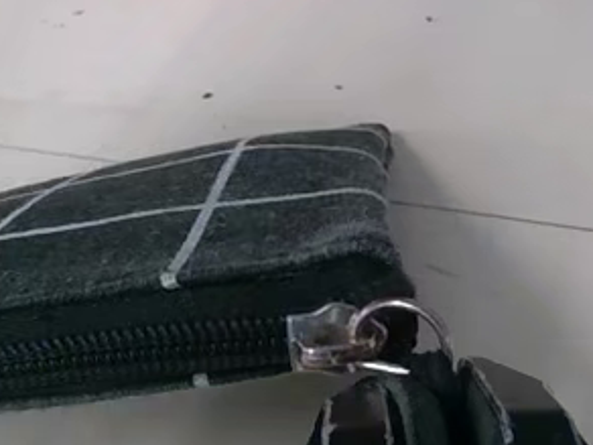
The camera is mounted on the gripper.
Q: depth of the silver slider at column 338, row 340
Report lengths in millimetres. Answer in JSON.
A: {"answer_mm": 99}
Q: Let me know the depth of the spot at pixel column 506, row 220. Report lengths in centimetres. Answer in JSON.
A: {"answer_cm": 19.6}
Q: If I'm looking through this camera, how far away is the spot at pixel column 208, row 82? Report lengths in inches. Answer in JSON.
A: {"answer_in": 10.5}
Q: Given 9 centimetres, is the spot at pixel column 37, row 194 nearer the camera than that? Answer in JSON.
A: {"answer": false}
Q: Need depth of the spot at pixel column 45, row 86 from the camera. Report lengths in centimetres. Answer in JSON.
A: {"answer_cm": 29.3}
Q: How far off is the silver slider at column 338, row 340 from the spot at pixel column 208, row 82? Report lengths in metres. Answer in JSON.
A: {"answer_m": 0.183}
